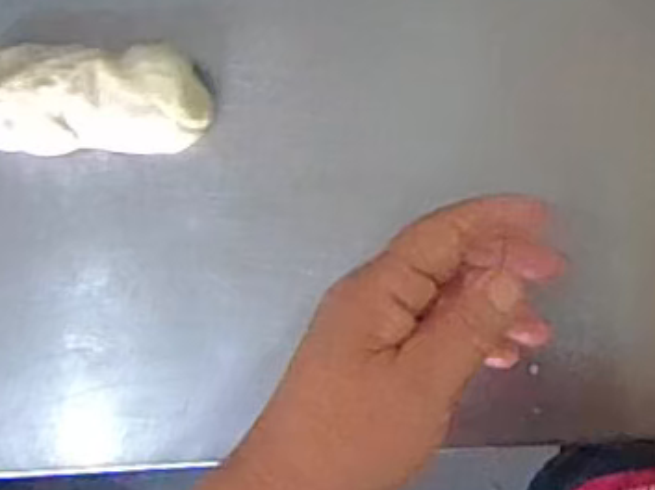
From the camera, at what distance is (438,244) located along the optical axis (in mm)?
387

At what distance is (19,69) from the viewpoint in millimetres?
486

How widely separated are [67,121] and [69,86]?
0.015 meters

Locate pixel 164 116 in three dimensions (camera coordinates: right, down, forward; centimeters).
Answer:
(-7.0, -5.6, 48.2)

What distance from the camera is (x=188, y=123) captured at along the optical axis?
49.1 centimetres

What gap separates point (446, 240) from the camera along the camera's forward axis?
1.274 ft

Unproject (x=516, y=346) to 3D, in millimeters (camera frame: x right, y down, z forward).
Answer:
(72, 38, 421)

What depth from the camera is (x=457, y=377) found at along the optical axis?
1.211ft

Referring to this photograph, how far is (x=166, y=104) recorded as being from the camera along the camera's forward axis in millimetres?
481

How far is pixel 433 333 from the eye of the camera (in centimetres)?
36.8

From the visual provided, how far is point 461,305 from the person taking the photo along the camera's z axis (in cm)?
37.6

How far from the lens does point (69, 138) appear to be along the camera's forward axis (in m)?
0.490

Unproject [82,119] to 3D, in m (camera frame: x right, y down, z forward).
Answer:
(-0.106, -0.055, 0.486)
